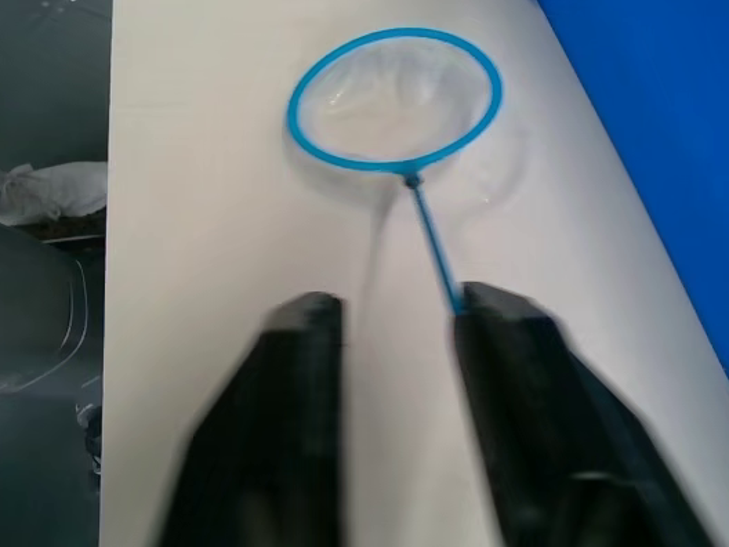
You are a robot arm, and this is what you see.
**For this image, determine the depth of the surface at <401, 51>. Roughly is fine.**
218 mm

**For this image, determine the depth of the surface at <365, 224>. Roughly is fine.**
192 mm

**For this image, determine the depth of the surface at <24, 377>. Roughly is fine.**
335 mm

